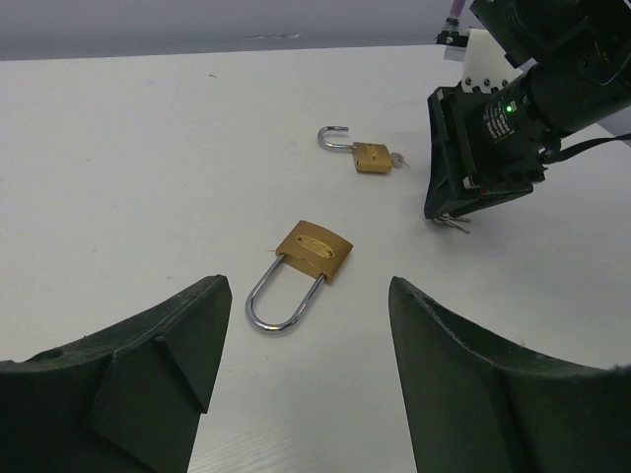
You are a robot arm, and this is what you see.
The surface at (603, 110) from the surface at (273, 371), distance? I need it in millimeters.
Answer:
Approx. 275 millimeters.
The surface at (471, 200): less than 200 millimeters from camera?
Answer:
Nope.
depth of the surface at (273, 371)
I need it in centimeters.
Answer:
Approx. 28.2 centimeters.
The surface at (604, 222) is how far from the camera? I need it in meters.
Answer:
Approx. 0.456 meters.
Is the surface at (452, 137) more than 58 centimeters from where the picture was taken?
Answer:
Nope.
